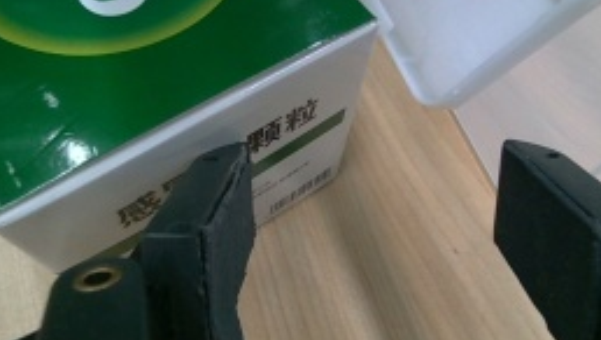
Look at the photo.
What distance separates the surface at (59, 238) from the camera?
7.6 centimetres
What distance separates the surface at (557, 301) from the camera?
7.8 centimetres
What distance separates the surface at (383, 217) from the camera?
16.1 centimetres
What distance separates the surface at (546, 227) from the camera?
8.0 centimetres
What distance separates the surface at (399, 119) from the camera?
17.7 centimetres
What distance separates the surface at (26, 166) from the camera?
7.9 centimetres
